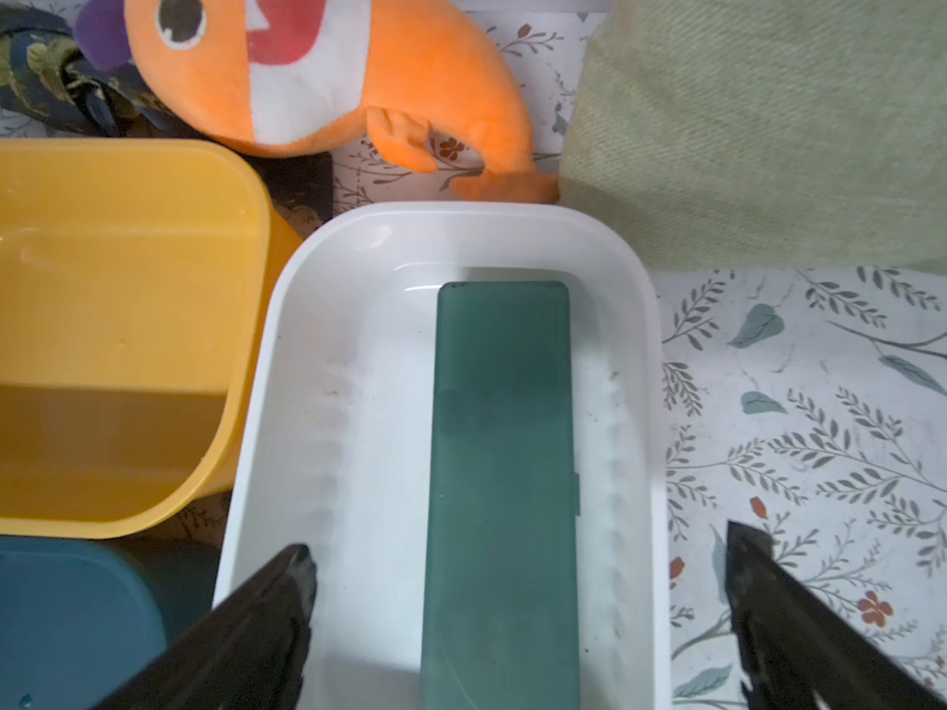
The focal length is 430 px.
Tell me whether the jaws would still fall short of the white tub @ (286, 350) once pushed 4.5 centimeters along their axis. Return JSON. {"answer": true}
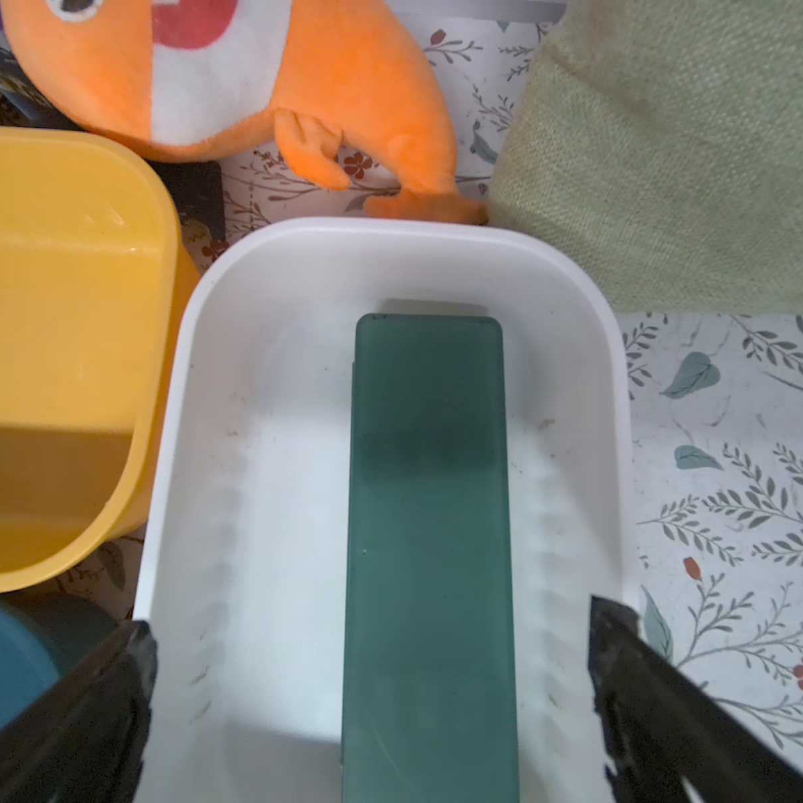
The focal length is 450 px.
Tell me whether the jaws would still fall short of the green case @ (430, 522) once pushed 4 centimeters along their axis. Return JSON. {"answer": true}
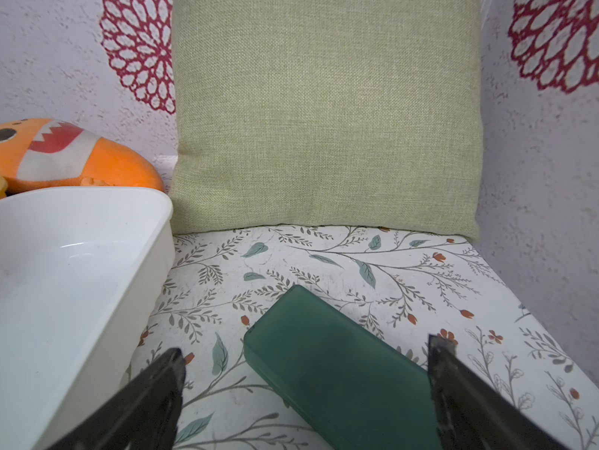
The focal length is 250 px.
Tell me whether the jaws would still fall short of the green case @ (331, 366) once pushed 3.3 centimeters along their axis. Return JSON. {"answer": true}
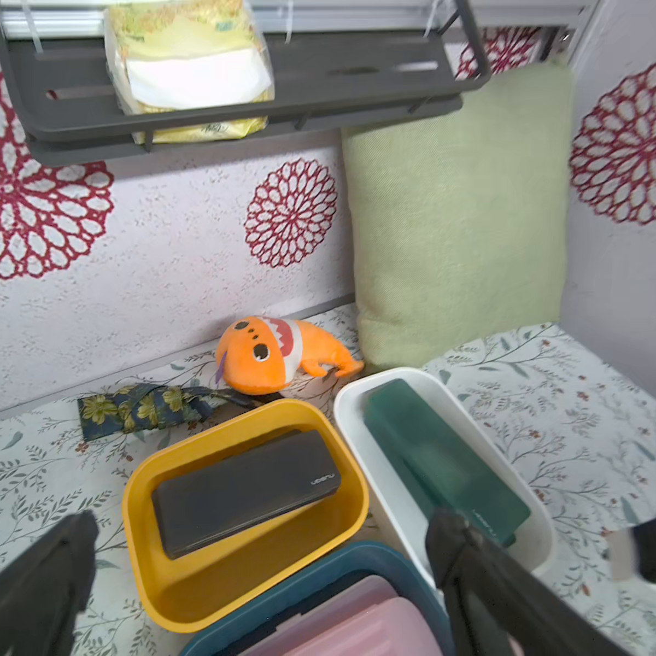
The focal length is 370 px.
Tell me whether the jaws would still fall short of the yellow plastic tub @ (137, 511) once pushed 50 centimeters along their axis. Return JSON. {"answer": false}
